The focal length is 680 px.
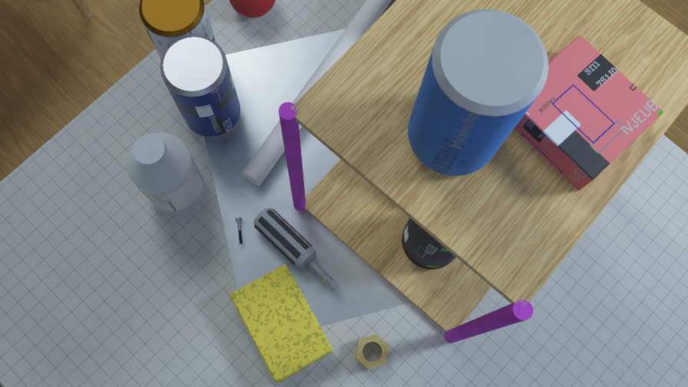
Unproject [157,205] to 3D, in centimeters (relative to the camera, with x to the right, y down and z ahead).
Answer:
(-20.0, 1.3, 72.8)

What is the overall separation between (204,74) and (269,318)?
0.833ft

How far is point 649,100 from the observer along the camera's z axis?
0.479 metres

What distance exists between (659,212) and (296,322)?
0.427m

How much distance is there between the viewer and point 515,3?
0.529 m

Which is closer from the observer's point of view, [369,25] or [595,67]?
[595,67]

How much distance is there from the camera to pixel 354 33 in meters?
0.792

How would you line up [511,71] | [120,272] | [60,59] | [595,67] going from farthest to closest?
[60,59], [120,272], [595,67], [511,71]

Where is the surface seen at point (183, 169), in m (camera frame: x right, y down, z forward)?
(-0.158, -0.024, 0.670)

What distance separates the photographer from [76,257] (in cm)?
73.8

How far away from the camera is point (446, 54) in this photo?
38.0 cm

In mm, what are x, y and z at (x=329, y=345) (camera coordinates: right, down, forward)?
(-14, 155, 694)

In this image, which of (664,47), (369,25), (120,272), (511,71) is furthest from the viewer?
(369,25)

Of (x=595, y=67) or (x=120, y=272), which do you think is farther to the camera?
(x=120, y=272)

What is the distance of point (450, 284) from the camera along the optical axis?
735 mm

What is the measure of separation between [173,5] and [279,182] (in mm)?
218

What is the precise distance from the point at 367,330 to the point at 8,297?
0.384 m

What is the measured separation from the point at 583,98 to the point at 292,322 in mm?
369

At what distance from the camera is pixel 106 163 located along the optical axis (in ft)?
2.519

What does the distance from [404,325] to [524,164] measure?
29.4 centimetres

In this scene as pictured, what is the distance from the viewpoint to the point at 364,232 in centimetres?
74.7

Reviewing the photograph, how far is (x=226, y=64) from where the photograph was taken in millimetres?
675

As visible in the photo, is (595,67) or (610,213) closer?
(595,67)
